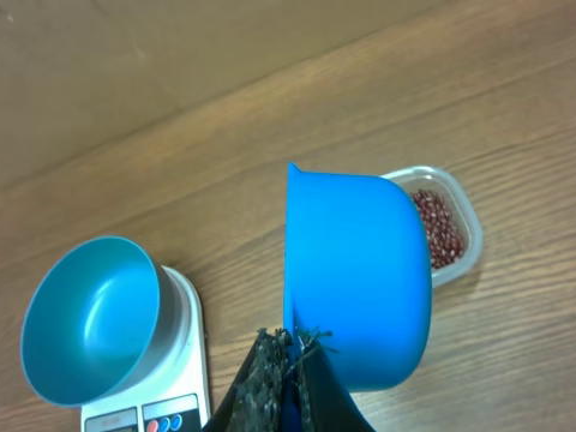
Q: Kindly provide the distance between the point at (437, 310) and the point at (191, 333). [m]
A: 0.267 metres
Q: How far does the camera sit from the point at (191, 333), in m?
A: 0.440 metres
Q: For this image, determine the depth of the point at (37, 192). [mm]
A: 664 millimetres
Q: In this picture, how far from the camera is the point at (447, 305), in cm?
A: 38.9 centimetres
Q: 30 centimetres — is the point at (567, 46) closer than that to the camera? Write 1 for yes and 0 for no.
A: 0
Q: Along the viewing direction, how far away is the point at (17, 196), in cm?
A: 67.7 centimetres
